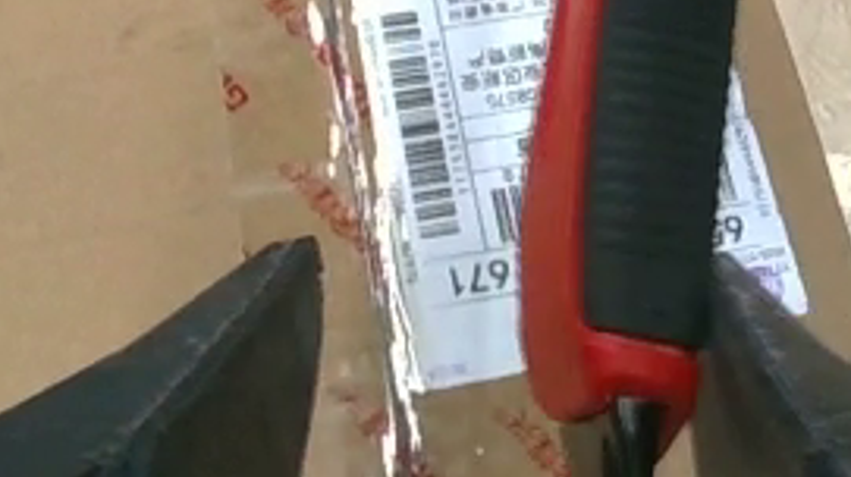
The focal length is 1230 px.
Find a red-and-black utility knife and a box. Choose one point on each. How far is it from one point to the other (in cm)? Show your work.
Red-and-black utility knife: pixel (632, 95), depth: about 13.1 cm
Box: pixel (130, 95), depth: about 24.2 cm
Gap across the image: about 9.4 cm
Depth gap = 24.2 - 13.1 = 11.1 cm
Straight-line distance = sqrt(gap across the image^2 + depth gap^2) = sqrt(9.4^2 + 11.1^2) = 14.5 cm
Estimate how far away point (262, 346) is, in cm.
11.6
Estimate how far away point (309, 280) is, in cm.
13.9
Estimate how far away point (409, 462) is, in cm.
21.5
